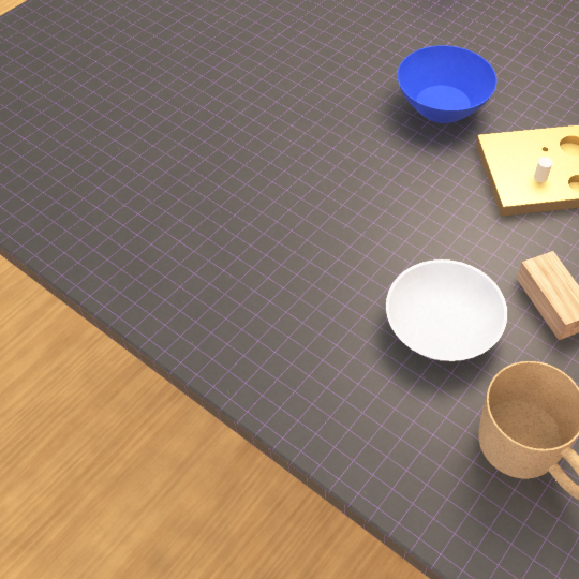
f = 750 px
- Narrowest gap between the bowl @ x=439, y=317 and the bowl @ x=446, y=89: 20 cm
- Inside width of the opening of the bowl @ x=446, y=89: 12 cm
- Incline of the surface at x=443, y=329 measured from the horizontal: 0°
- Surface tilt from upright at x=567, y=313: 90°
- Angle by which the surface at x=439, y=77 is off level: 52°
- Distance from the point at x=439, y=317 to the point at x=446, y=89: 34 cm
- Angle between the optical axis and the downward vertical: 35°
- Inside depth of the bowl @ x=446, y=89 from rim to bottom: 4 cm
